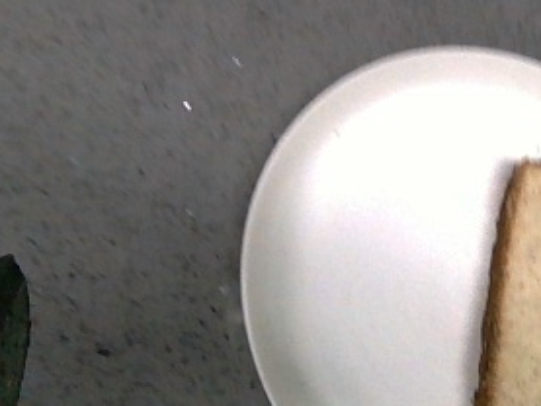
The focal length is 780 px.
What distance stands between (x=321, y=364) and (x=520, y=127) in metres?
0.133

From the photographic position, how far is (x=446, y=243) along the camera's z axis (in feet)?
1.006

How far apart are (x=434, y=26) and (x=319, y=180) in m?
0.094

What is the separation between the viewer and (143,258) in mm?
284

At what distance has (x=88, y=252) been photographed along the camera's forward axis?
11.07 inches

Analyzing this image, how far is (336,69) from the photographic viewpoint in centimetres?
32.3

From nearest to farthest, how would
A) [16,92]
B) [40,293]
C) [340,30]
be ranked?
[40,293] → [16,92] → [340,30]

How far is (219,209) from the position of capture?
0.294 metres

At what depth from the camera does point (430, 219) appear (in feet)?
1.011

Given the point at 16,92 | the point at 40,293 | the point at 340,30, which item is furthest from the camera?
the point at 340,30

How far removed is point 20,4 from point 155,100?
0.068m

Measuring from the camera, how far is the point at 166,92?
1.002 feet

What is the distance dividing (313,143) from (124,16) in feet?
0.306

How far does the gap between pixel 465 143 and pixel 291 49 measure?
0.269 ft

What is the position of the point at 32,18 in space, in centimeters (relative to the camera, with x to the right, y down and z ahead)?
(-9.5, -7.4, 30.6)

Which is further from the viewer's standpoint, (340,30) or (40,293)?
(340,30)

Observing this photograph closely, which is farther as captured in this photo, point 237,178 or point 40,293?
point 237,178

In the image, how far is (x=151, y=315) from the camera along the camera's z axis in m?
0.278

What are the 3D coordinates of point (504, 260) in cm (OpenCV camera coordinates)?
(8.8, 2.1, 29.6)

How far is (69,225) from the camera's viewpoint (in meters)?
0.283

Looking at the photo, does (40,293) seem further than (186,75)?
No

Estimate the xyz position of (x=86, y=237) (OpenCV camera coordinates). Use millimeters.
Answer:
(-66, 12, 283)

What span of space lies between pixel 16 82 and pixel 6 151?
2.8 cm
